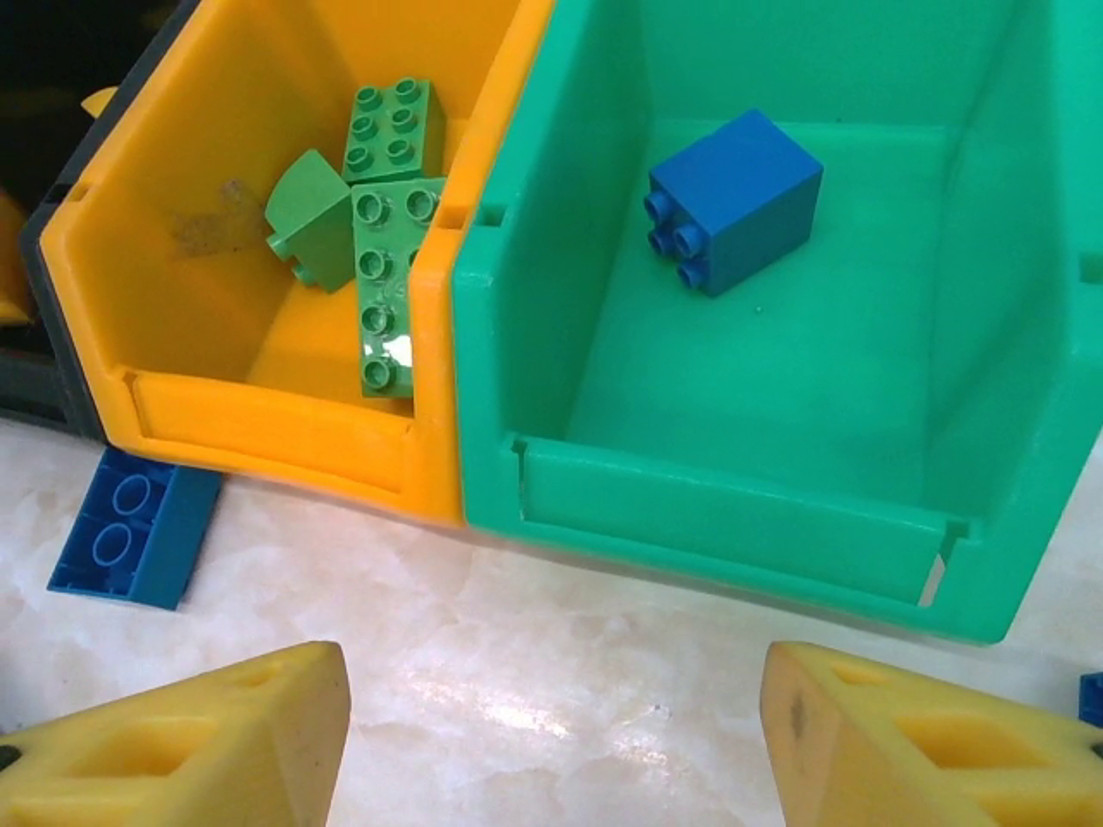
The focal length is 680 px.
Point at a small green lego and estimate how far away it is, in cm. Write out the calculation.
Location: (397, 128)
Opposite edges: (351, 128), (443, 136)
Size in pixels = sqrt((443 - 351)^2 + (136 - 128)^2) = 92 px
Real size: about 3.5 cm
Distance = focal length * real size / size in pixels = 680 * 3.5 / 92 = 25.9 cm
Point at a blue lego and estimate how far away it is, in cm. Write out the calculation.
Location: (729, 205)
Opposite edges: (656, 249), (811, 155)
Size in pixels = sqrt((811 - 656)^2 + (249 - 155)^2) = 181 px
Real size: about 5.1 cm
Distance = focal length * real size / size in pixels = 680 * 5.1 / 181 = 19.2 cm
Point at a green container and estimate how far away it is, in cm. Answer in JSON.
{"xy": [855, 431], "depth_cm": 18.7}
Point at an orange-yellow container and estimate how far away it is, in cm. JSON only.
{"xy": [219, 362], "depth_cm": 22.9}
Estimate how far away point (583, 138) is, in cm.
17.7
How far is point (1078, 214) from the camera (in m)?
0.119
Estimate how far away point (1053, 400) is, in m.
0.113
